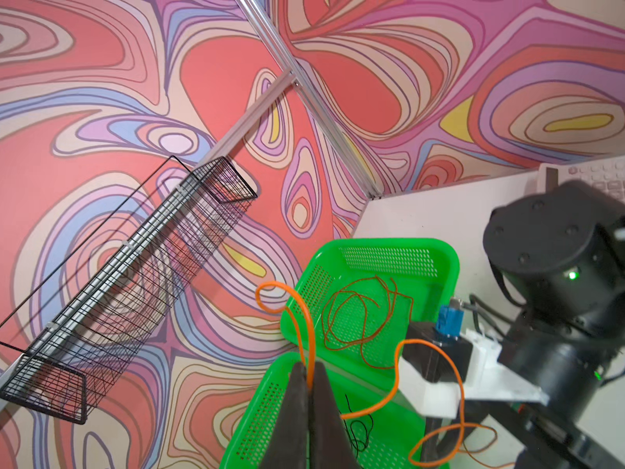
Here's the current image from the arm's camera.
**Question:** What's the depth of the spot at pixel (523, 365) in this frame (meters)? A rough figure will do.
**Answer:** Estimated at 0.20 m.

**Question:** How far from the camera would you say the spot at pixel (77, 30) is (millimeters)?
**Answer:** About 455 mm from the camera.

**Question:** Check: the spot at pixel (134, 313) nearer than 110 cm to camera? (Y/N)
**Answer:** Y

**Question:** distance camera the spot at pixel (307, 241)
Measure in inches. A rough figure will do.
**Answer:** Approximately 30 in.

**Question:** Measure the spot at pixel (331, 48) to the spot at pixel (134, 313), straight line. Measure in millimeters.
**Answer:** Somewhere around 708 mm.

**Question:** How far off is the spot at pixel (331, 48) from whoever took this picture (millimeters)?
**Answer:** Depth: 643 mm.

